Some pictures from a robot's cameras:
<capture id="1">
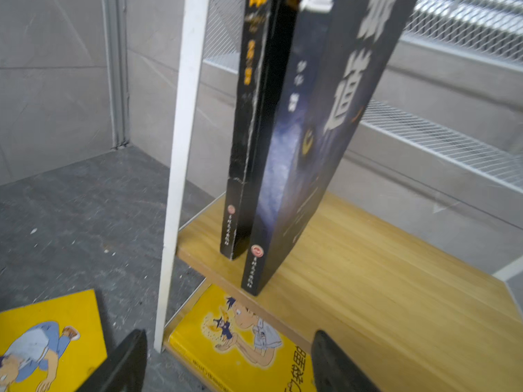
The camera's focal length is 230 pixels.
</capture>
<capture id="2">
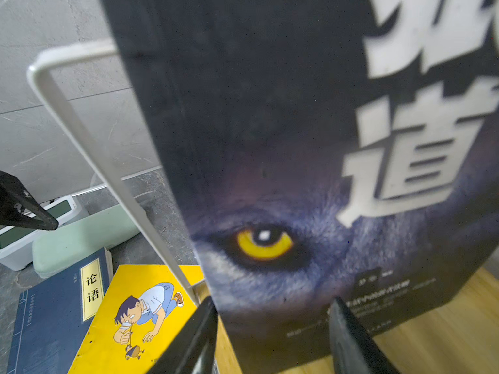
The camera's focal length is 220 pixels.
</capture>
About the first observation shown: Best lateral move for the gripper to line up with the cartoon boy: left.
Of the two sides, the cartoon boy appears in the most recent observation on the left.
